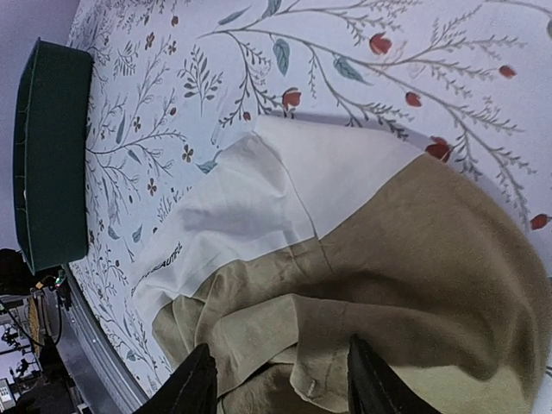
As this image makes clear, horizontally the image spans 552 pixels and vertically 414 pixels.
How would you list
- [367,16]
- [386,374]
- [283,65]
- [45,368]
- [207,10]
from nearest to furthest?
[386,374] < [367,16] < [283,65] < [207,10] < [45,368]

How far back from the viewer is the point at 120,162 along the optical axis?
0.259m

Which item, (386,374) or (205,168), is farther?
(205,168)

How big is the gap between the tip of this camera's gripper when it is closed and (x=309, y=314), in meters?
0.019

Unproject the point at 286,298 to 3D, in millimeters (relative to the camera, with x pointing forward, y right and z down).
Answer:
(120, 4, 39)

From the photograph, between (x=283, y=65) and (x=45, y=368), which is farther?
(x=45, y=368)

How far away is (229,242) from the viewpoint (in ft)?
0.508

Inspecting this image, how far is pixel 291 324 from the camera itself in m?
0.119

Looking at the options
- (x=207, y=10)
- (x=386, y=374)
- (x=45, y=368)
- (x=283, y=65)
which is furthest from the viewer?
(x=45, y=368)

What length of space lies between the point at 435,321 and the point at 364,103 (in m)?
0.096

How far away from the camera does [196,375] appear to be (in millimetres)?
75

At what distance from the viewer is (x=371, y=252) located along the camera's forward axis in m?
0.116

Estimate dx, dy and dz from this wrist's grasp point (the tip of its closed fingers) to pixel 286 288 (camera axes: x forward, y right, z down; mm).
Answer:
(44, 3, -12)

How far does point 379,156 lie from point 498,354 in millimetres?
96

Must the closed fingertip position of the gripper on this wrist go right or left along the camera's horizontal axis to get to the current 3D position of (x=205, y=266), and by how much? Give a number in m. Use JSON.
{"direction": "left", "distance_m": 0.045}

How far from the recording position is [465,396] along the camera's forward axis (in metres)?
0.091

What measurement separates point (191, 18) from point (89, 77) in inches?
8.62

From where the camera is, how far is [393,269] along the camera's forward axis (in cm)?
11.1

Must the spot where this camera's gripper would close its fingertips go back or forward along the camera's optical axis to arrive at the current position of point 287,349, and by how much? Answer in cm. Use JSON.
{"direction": "forward", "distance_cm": 3.0}

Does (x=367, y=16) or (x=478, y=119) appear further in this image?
(x=367, y=16)

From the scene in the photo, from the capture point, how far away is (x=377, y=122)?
0.121m

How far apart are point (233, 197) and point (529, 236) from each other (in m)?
0.154

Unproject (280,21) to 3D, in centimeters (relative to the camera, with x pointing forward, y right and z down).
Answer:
(14.5, 0.2, -10.4)

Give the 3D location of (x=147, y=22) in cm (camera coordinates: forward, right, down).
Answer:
(22.7, -12.6, -17.6)

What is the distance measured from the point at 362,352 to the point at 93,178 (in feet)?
1.131

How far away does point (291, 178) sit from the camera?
14.3 cm

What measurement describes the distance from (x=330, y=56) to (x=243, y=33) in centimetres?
6.5
